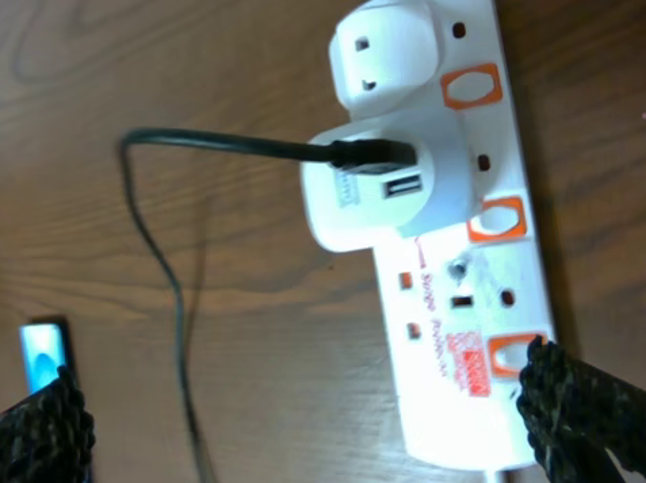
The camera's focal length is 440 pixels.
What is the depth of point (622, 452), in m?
0.067
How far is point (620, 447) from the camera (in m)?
0.067
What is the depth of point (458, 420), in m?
0.183
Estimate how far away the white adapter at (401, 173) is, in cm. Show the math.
Actual size ≈ 6.6 cm
Opposite edges: (304, 200), (469, 156)
Size in pixels = √((469 − 304)² + (200 − 156)²) = 171 px
Depth = focal length × actual size ÷ size in pixels = 440 × 6.6 ÷ 171 = 17.0 cm
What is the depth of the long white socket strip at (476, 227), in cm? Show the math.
Actual size ≈ 6.3 cm
Opposite edges: (375, 247), (532, 217)
Size in pixels = √((532 − 375)² + (247 − 217)²) = 160 px
Depth = focal length × actual size ÷ size in pixels = 440 × 6.3 ÷ 160 = 17.3 cm
